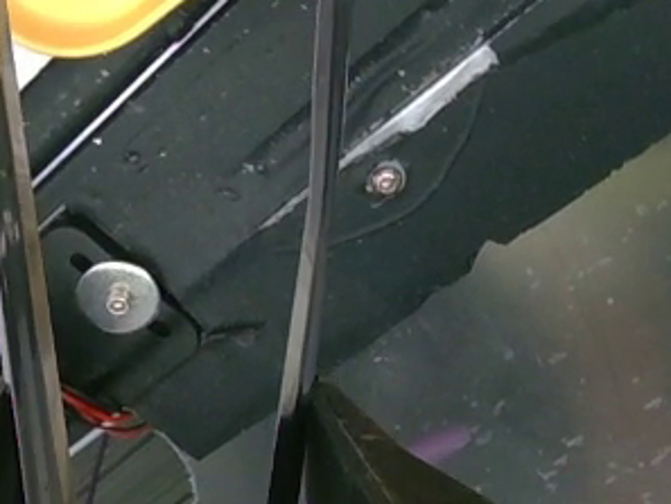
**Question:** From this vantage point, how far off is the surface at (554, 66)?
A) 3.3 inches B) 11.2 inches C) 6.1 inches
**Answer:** B)

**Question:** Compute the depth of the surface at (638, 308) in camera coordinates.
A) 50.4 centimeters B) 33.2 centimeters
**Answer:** B)

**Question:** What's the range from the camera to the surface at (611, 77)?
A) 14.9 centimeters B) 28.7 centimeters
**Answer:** B)

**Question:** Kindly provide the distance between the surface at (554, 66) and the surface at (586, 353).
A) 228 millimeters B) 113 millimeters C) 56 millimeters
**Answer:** B)

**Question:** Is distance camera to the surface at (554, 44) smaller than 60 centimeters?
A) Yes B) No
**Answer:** A)

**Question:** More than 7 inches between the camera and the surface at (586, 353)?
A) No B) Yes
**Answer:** B)

